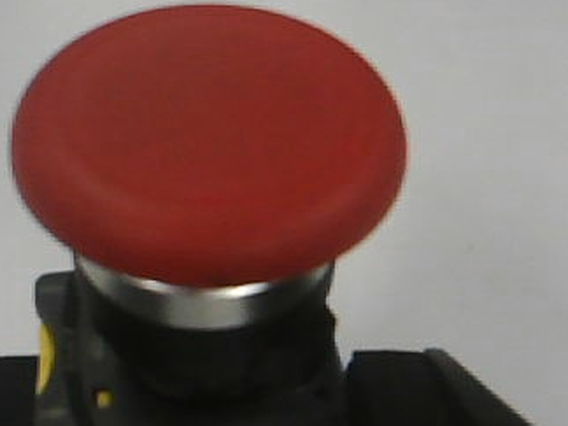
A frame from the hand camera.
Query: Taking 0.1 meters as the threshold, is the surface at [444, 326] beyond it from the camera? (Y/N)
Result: Y
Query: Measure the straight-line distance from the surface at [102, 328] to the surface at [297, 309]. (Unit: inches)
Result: 0.8
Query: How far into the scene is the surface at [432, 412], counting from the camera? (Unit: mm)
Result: 103
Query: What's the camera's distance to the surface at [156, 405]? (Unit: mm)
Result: 97
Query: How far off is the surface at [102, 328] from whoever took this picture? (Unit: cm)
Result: 9.3
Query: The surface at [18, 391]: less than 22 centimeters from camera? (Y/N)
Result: Y
